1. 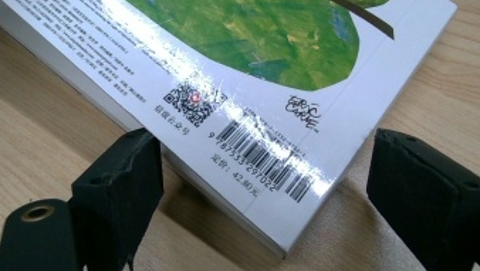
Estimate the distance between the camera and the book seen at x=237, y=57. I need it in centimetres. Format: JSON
{"estimate_cm": 10.9}
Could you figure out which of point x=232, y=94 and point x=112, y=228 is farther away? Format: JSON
{"estimate": "point x=232, y=94"}
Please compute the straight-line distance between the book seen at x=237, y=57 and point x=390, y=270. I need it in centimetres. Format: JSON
{"estimate_cm": 8.5}
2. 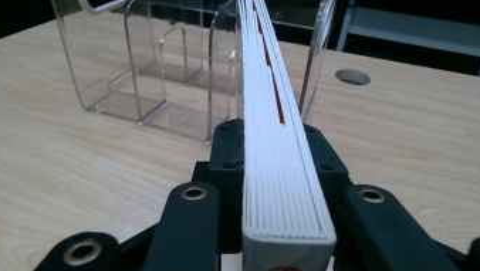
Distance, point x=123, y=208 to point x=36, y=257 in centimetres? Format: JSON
{"estimate_cm": 6.3}
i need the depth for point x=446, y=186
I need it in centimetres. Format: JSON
{"estimate_cm": 27.4}
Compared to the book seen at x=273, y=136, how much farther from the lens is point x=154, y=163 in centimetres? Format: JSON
{"estimate_cm": 19.7}
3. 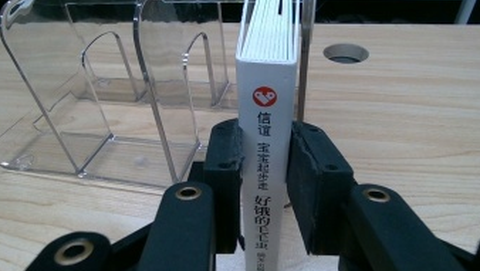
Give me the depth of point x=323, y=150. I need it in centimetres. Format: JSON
{"estimate_cm": 8.3}
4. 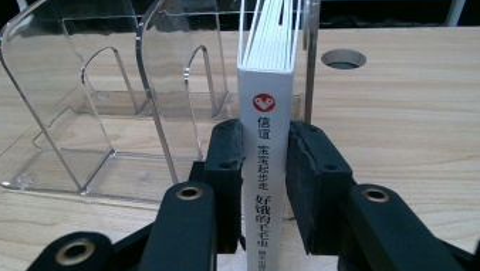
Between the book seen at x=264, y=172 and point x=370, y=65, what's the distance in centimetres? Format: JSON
{"estimate_cm": 28.4}
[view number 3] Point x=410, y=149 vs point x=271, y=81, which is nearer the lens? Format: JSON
{"estimate": "point x=271, y=81"}
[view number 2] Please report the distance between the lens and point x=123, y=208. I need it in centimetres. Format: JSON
{"estimate_cm": 24.3}
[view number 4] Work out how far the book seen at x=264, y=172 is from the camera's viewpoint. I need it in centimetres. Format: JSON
{"estimate_cm": 10.2}
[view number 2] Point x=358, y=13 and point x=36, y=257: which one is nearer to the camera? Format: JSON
{"estimate": "point x=36, y=257"}
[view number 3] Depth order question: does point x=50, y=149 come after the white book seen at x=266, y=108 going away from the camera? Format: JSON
{"estimate": true}
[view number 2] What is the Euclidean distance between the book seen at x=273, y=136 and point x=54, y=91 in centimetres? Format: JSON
{"estimate_cm": 37.9}
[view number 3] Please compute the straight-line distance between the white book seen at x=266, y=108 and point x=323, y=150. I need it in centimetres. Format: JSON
{"estimate_cm": 2.0}
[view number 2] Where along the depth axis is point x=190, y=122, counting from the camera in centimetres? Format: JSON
{"estimate_cm": 33.0}
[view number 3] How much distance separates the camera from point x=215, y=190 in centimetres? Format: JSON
{"estimate_cm": 7.6}
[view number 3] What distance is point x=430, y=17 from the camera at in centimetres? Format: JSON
{"estimate_cm": 163.9}
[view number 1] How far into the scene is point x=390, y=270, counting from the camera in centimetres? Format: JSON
{"estimate_cm": 9.5}
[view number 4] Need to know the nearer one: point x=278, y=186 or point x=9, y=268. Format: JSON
{"estimate": "point x=278, y=186"}
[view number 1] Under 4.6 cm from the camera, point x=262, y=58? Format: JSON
{"estimate": false}
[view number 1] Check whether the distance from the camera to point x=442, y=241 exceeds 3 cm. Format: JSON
{"estimate": true}
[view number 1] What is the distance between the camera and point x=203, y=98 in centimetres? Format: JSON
{"estimate_cm": 10.2}
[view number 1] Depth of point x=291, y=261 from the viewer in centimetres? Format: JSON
{"estimate_cm": 9.7}
